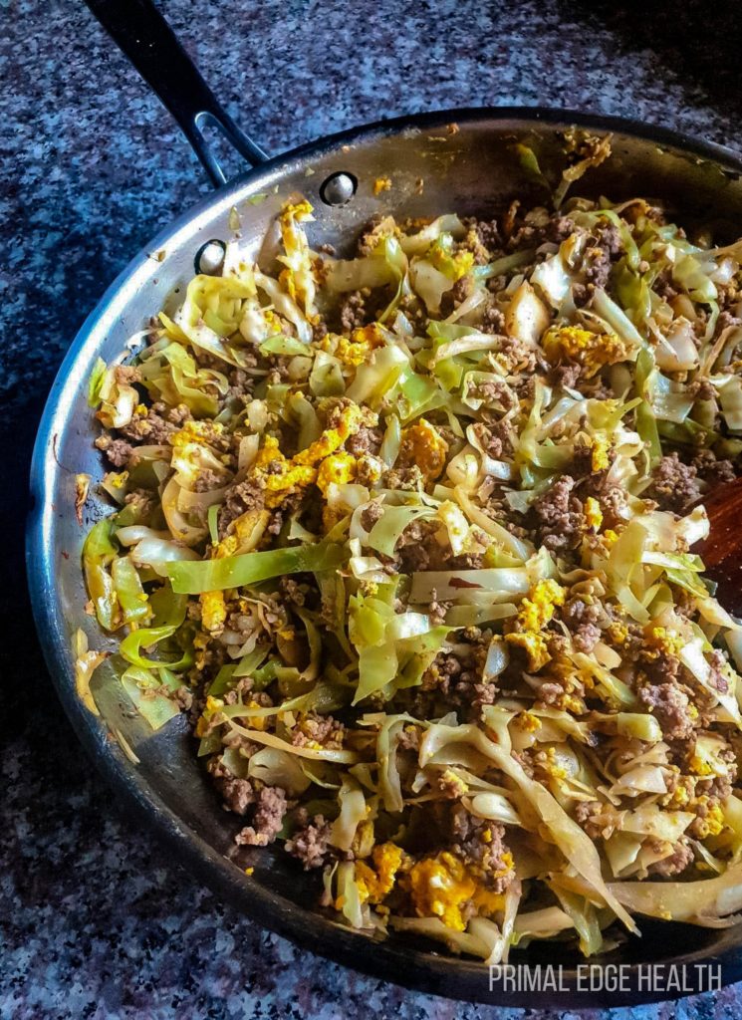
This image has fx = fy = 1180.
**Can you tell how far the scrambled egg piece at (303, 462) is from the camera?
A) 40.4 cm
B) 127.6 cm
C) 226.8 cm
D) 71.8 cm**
A)

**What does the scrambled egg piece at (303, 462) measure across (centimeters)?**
2.1 cm

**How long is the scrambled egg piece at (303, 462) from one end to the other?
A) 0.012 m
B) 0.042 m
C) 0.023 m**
B)

